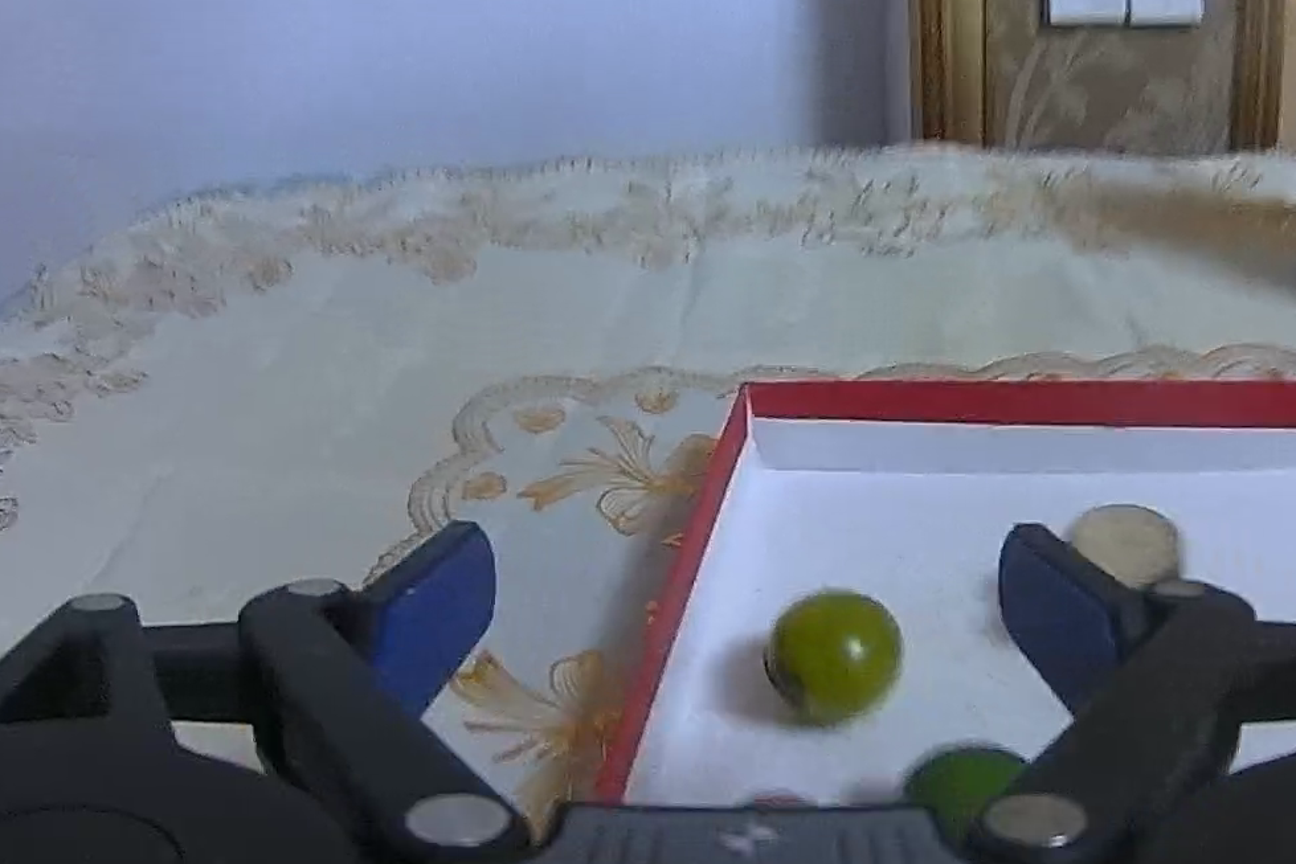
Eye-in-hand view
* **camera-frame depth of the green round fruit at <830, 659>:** 228 millimeters
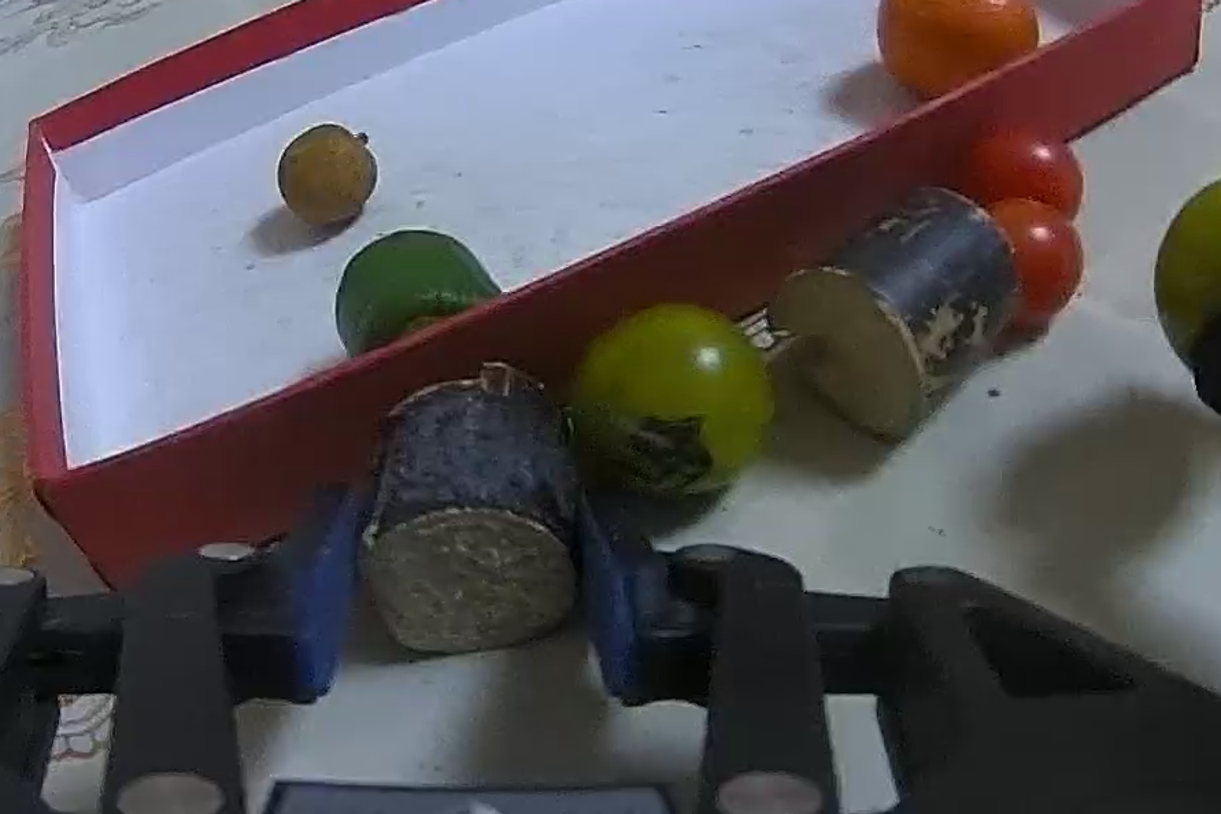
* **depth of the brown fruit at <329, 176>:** 257 millimeters
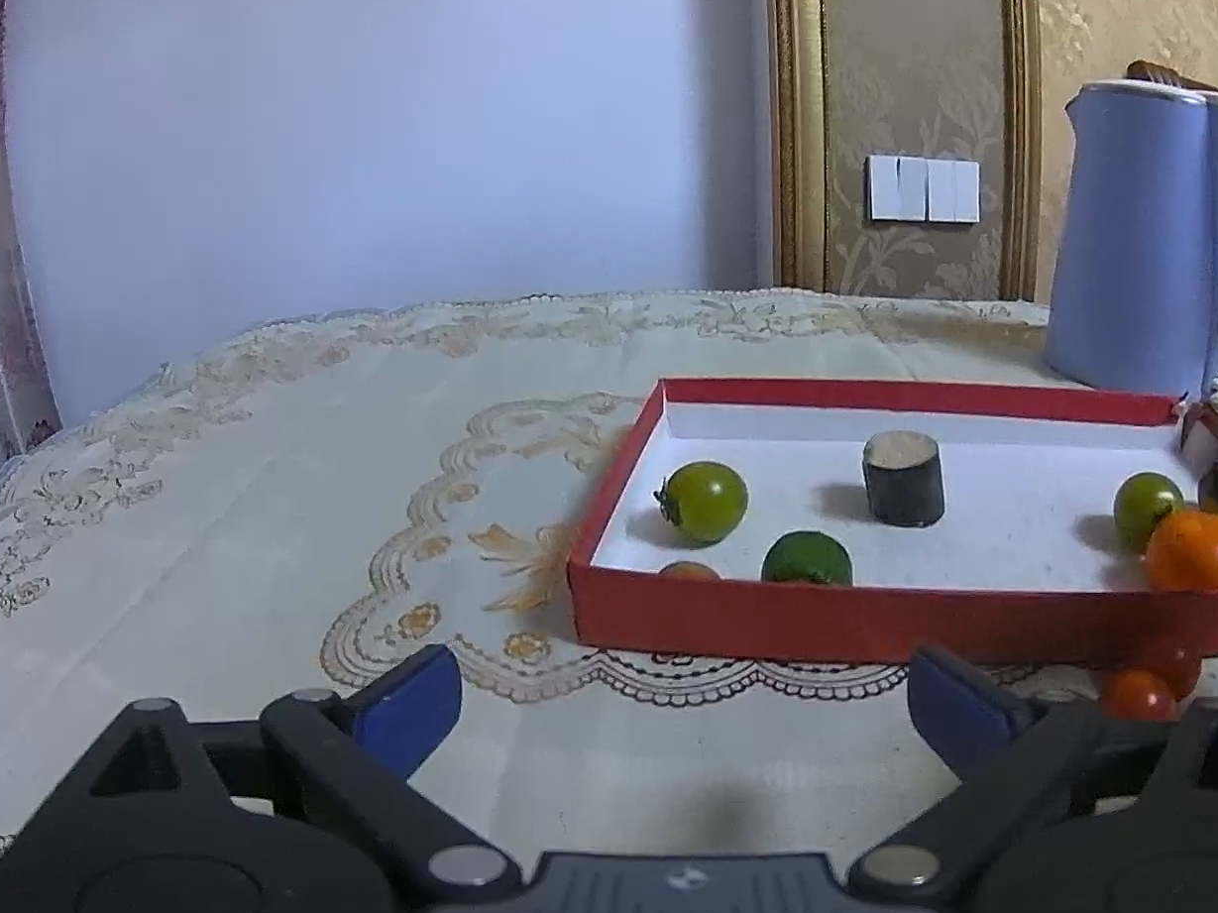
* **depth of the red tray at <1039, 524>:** 306 millimeters
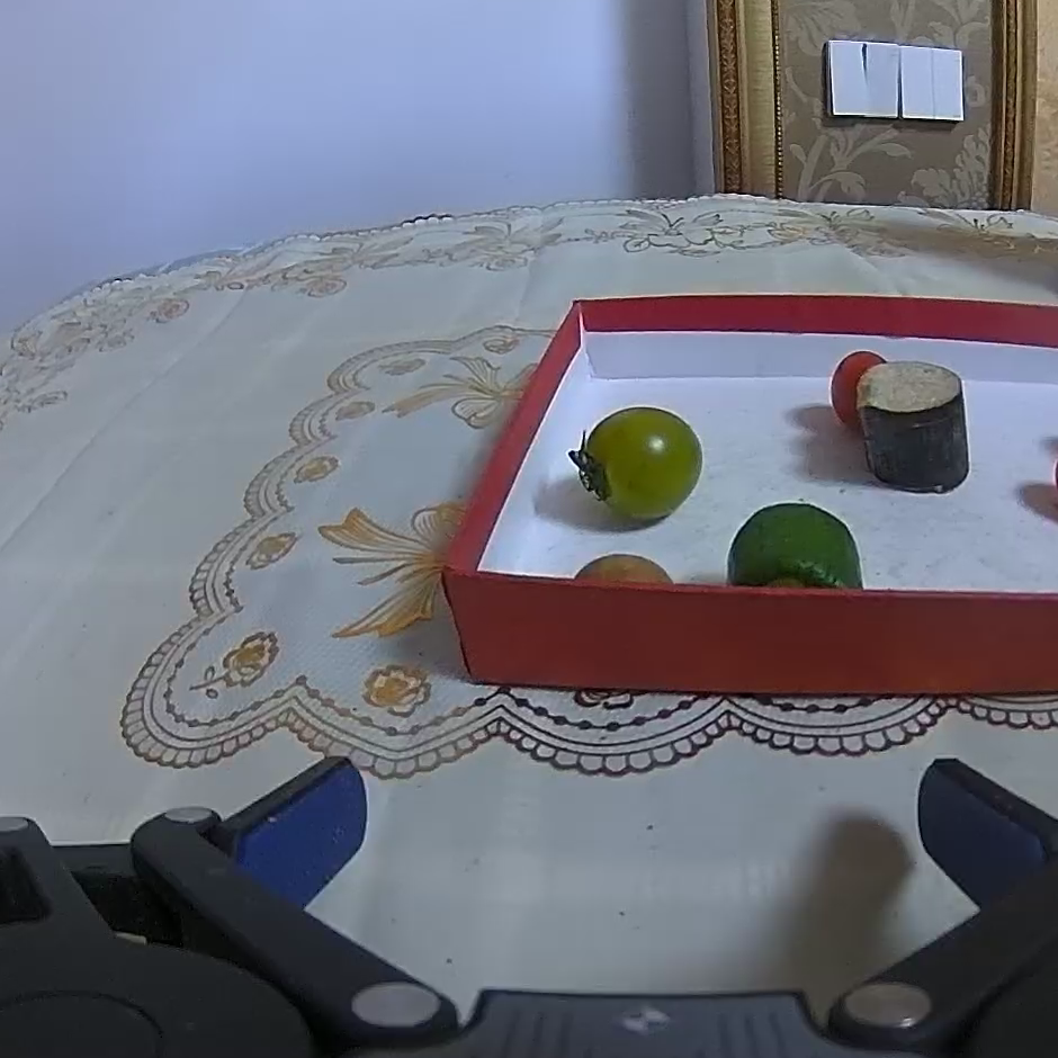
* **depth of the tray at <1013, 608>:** 165 millimeters
